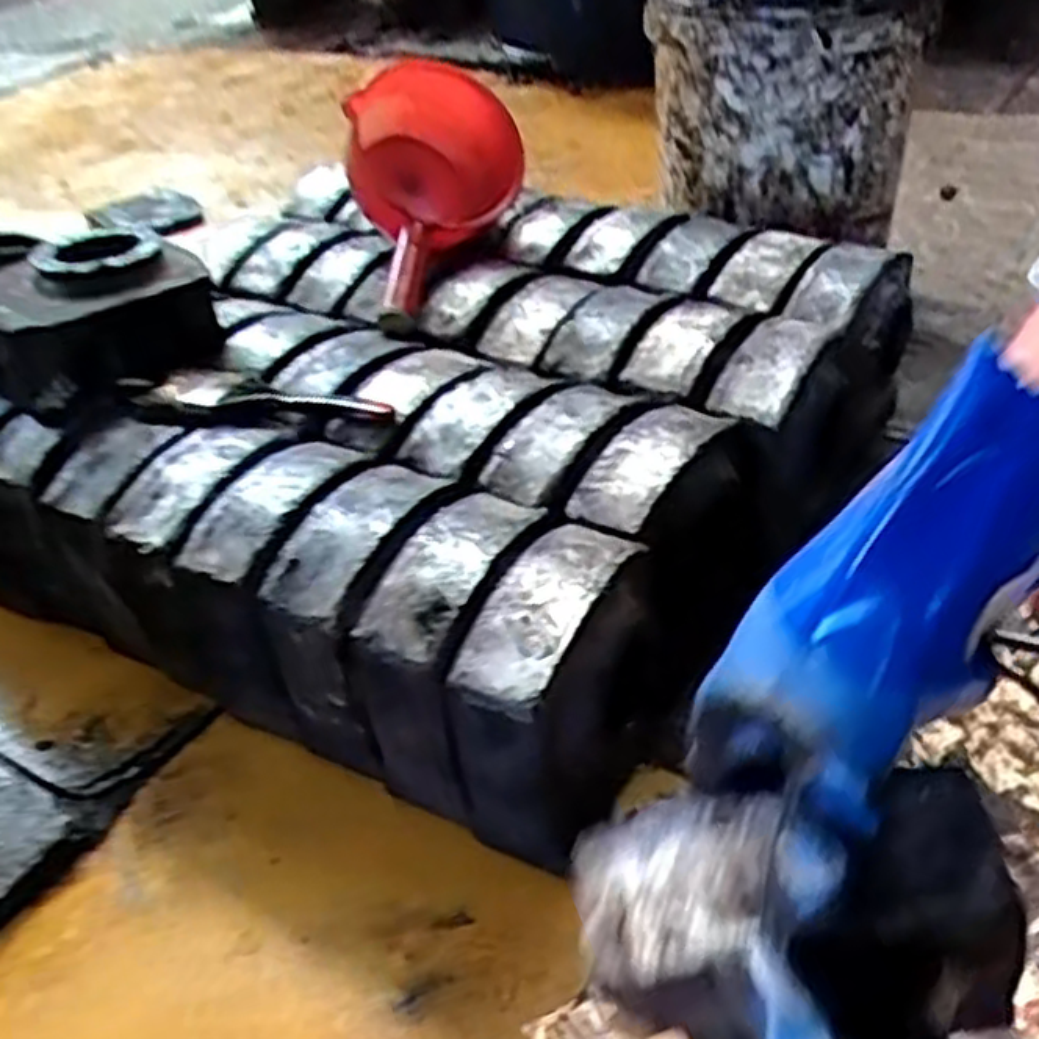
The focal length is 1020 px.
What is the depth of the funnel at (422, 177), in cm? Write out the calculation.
Endpoints: (408, 59), (408, 325)
Physical size ≈ 22.7 cm
Size in the image = 325 − 59 = 266 px
Distance from the camera = focal length × physical size ÷ size in the image = 1020 × 22.7 ÷ 266 = 87.0 cm
